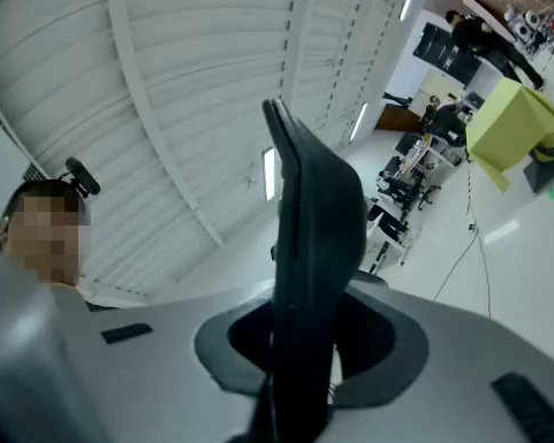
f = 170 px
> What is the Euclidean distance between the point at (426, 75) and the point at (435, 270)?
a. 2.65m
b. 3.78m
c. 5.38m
c
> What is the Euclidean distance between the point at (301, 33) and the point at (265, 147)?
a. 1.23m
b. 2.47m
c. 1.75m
c
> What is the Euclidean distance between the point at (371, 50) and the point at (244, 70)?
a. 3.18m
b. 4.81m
a
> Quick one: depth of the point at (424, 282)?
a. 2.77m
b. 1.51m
b
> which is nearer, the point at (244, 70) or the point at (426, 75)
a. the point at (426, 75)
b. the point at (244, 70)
b
